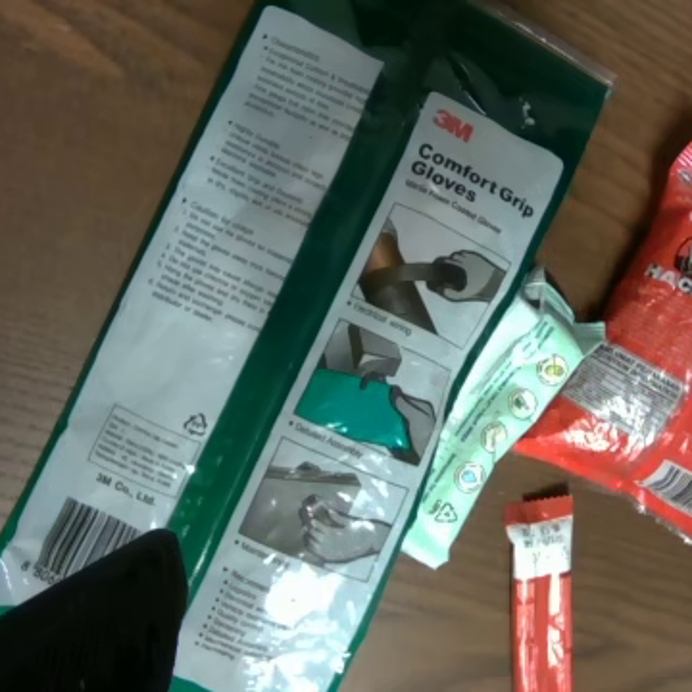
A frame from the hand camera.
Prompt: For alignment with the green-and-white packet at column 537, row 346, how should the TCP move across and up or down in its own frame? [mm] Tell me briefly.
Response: The gripper should go 40 millimeters right and 40 millimeters down.

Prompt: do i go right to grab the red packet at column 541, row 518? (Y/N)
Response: Y

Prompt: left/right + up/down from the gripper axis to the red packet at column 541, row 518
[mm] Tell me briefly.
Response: Shift 46 millimeters right and 124 millimeters down.

